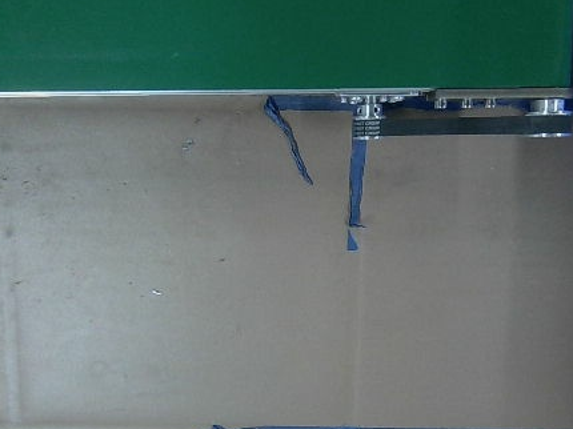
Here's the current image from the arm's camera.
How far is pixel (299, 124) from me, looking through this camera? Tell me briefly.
430 millimeters, roughly.
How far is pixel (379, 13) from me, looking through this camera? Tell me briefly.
354 millimeters, roughly.
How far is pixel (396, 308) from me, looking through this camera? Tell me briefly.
445 millimeters, roughly.
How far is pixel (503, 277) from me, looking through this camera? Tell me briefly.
443 millimeters, roughly.
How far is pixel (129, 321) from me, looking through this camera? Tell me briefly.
446 millimeters, roughly.
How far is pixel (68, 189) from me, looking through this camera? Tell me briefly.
435 millimeters, roughly.
